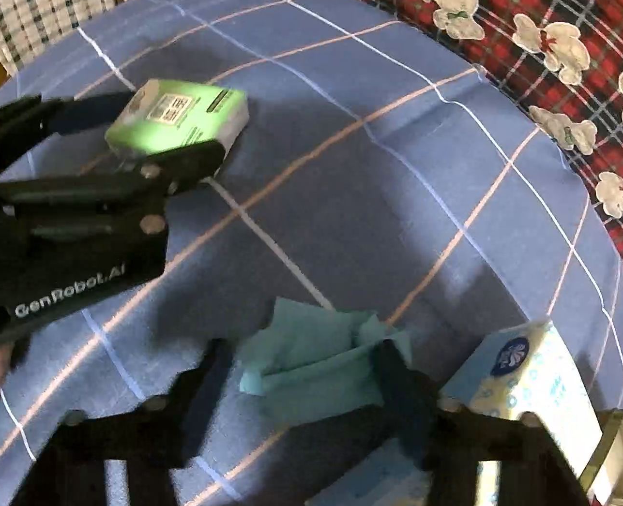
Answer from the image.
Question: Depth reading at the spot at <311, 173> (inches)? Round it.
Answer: 6 inches

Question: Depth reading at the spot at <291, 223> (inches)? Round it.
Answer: 6 inches

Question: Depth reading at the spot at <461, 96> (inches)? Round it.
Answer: 8 inches

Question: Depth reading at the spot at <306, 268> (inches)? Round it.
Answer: 5 inches

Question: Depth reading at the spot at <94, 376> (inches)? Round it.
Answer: 4 inches

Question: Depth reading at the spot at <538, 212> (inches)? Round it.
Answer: 7 inches

